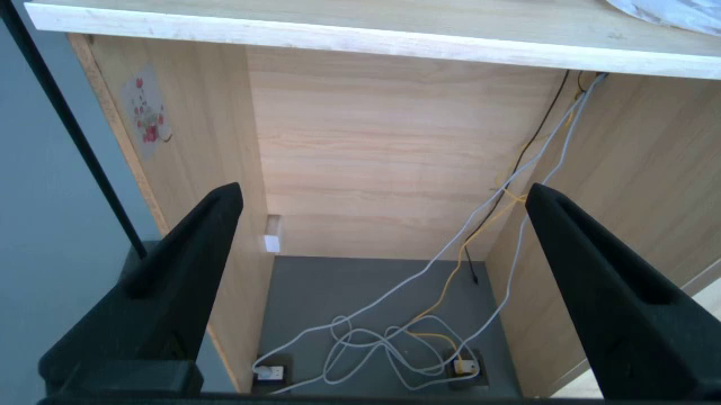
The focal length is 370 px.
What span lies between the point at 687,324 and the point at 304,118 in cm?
90.3

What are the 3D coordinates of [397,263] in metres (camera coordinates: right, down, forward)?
(0.121, 0.182, 1.331)

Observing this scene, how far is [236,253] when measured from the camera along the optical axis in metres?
0.789

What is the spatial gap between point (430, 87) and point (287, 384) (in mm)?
871

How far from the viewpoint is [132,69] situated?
1.112 feet

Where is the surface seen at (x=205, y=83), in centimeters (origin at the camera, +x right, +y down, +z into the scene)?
(-23.1, -18.9, 55.9)

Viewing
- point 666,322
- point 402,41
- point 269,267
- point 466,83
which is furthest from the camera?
point 269,267

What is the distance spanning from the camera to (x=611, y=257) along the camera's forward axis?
0.097 m

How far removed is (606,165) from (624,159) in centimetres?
4.9

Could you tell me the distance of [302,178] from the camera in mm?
1062

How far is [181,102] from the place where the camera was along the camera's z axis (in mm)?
463

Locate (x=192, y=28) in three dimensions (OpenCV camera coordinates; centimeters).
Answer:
(-11.7, -12.6, 26.0)

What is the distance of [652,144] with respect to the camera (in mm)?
705

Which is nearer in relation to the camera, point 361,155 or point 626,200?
point 626,200

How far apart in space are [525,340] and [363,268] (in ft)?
1.765

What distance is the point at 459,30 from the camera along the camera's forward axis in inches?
10.85

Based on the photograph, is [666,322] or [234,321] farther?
[234,321]

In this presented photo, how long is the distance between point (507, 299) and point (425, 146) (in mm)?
569

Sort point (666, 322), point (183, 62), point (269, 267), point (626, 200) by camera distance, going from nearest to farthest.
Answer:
point (666, 322) < point (183, 62) < point (626, 200) < point (269, 267)

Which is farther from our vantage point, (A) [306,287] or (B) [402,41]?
(A) [306,287]

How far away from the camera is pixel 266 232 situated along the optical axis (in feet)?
3.634

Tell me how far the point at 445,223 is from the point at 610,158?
0.514 m

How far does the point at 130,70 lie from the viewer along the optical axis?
33.7 centimetres
